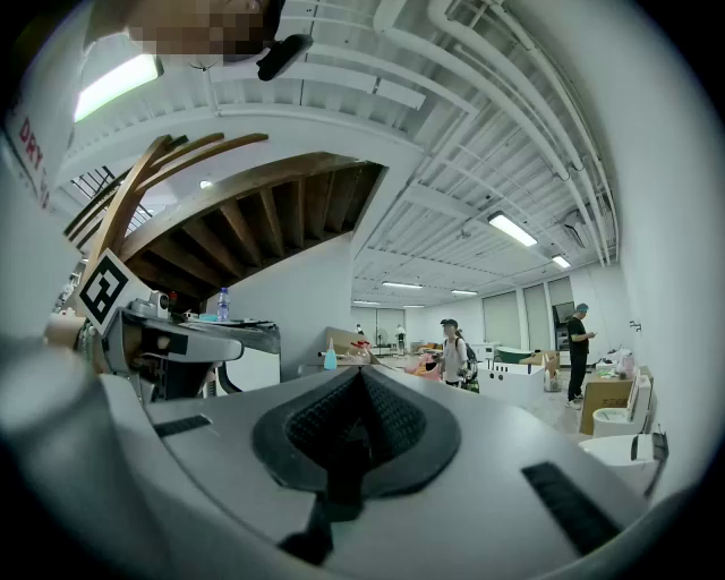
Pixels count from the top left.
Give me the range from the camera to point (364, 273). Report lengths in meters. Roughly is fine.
It's about 4.65 m away.
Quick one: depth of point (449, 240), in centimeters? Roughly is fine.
276 cm or so.
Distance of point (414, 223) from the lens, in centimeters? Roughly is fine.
Its depth is about 239 cm.
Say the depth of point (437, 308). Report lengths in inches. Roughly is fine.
I'd estimate 228 in.
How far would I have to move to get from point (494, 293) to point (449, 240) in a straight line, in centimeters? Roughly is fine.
Close to 321 cm.
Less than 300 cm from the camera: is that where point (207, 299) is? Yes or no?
Yes.
